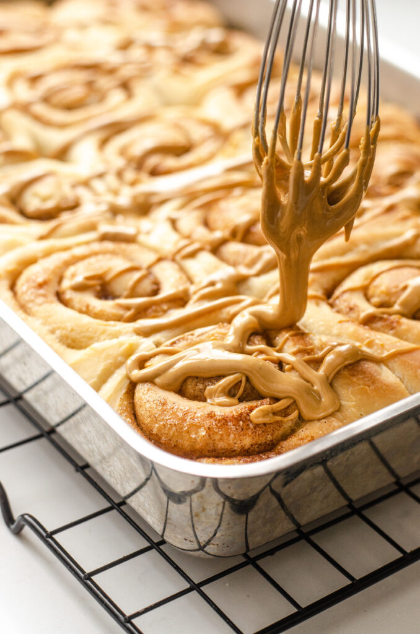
(1) longest dimension the baked cinnamon roll swirl at 249,393
[a] 110 mm
[b] 205 mm
[c] 382 mm
[d] 59 mm
Solution: [a] 110 mm
